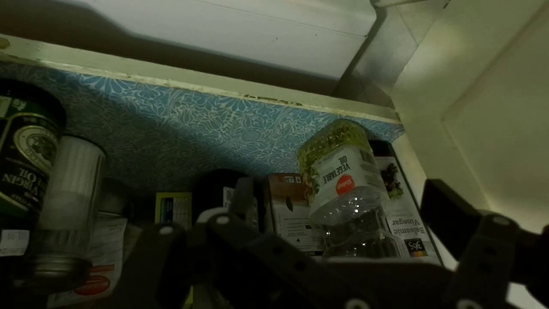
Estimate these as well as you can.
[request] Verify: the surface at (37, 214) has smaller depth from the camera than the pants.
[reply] This photo doesn't show any pants.
[request] How far from the surface at (25, 80) is the surface at (397, 105) in millimeters?
[reply] Straight line: 348 mm.
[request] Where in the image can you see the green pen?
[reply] The camera can't see the green pen from here.
[request] Not the pixel distance, the real one: how far is the balsamic vinegar box near (400, 206) from the surface at (119, 126) in millimeters?
[reply] approx 309 mm
[request] From the viewpoint of this shot, is the surface at (100, 283) under 160 mm away?
[reply] No.
[request] Point to the vegetable oil bottle.
[reply] (343, 176)
[request] What distance separates the brown-white box from the camera in millimeters?
[reply] 414 mm or so.
